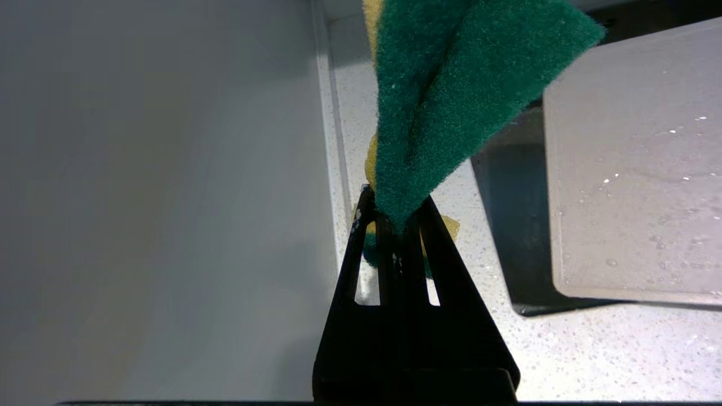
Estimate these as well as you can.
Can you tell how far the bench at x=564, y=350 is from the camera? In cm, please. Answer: About 35.6 cm
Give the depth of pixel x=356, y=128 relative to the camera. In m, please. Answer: About 0.511 m
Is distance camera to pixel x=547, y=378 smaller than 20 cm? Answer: No
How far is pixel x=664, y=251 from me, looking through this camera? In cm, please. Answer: About 32.6 cm
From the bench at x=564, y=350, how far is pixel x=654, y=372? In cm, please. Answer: About 7.6 cm
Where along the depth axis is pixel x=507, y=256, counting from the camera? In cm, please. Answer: About 40.9 cm
